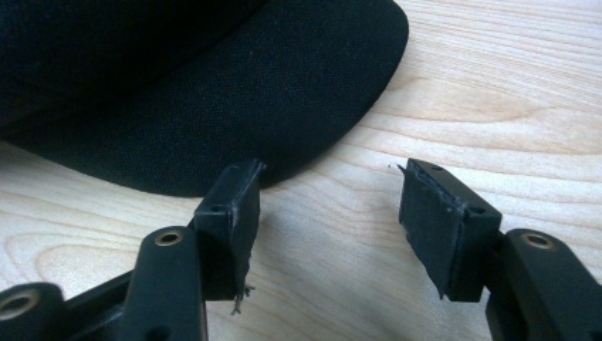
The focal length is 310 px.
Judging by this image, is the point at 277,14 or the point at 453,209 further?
the point at 277,14

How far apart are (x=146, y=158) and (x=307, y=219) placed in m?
0.065

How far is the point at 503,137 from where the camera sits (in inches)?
5.06

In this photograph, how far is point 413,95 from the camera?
0.142 metres

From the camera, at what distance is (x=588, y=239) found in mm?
107

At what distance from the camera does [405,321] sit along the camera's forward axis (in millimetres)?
97

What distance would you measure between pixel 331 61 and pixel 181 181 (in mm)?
77

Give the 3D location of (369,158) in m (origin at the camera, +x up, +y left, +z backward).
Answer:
(0.005, -0.028, -0.126)

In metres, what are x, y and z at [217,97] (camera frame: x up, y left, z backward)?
(0.028, 0.032, -0.118)

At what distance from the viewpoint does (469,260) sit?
0.068m

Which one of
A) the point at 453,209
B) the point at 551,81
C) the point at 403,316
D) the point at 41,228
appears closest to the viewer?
the point at 453,209

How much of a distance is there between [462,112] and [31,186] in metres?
0.187

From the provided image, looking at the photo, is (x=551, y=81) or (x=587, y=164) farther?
(x=551, y=81)

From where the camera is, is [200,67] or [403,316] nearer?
[403,316]

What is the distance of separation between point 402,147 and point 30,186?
157mm

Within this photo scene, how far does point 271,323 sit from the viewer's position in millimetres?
99

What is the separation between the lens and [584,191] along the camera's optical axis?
115 mm

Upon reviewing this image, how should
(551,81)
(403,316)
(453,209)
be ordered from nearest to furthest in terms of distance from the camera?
1. (453,209)
2. (403,316)
3. (551,81)

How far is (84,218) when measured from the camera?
0.121 metres

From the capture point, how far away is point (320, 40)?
5.01 inches

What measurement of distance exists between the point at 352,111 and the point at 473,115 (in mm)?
55

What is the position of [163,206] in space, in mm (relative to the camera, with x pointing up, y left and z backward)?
(-15, 54, -122)

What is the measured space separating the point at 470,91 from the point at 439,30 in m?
0.045
